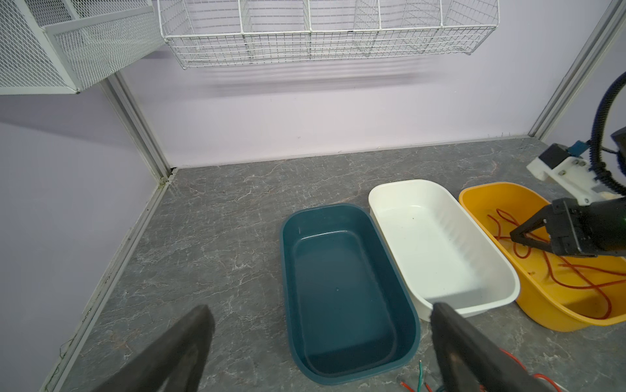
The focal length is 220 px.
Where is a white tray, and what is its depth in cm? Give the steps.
Pixel: (453, 266)
Opposite edges: (414, 180), (476, 314)
Span in the image = √((476 - 414)² + (314 - 180)²) = 148 px
Real span ≈ 24.9 cm
Distance from the camera = focal length · real span / span in the image = 220 · 24.9 / 148 = 37.0 cm
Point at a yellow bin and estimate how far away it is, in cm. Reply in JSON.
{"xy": [564, 308], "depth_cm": 28.1}
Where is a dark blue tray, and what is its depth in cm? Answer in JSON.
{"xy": [353, 324], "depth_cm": 32.8}
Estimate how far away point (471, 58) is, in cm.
57.9
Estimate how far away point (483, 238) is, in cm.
36.1
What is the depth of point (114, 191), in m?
0.487
